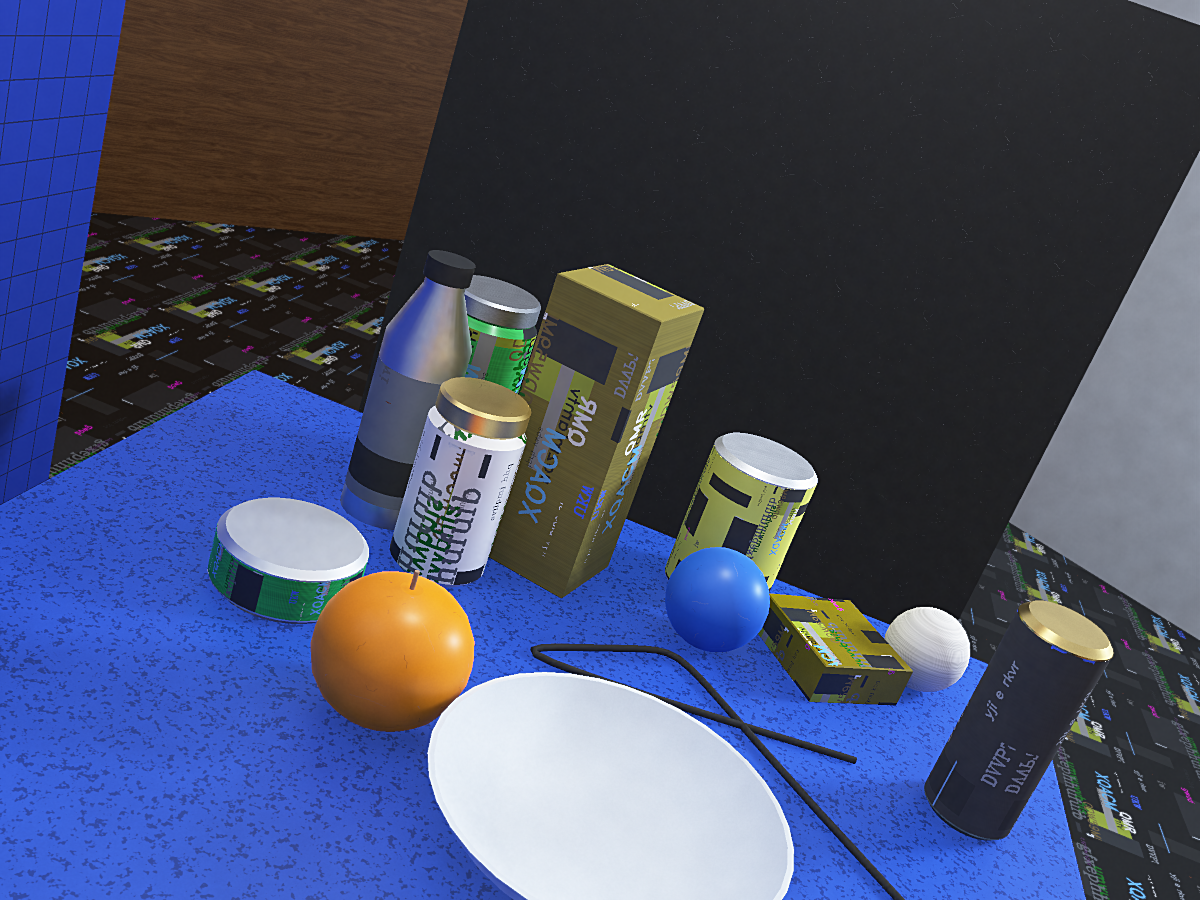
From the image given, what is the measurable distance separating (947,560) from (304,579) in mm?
754

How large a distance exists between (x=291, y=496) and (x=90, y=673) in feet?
0.750

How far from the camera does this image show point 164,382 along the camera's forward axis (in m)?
3.027

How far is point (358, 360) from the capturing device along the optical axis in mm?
3570

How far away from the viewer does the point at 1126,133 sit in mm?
1041

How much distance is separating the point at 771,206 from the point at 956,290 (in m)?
0.189

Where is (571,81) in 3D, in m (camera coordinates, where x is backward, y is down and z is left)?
(-1.129, -0.347, 0.027)

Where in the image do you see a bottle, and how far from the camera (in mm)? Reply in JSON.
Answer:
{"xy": [408, 388], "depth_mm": 742}

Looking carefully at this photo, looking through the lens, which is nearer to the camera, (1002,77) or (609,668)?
(609,668)

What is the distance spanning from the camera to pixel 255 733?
0.568 m

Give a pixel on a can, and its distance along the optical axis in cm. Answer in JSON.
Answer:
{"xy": [284, 558], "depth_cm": 64.7}

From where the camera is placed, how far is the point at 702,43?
3.584 ft

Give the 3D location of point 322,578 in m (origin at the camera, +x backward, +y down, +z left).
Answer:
(-0.647, 0.069, 0.150)

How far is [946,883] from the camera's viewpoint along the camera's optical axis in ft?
2.083

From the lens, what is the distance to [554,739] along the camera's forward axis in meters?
0.616

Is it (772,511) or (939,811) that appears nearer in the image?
(939,811)

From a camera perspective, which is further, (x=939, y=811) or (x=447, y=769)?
(x=939, y=811)

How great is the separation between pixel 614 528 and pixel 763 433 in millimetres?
428

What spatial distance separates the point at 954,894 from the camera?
0.629m
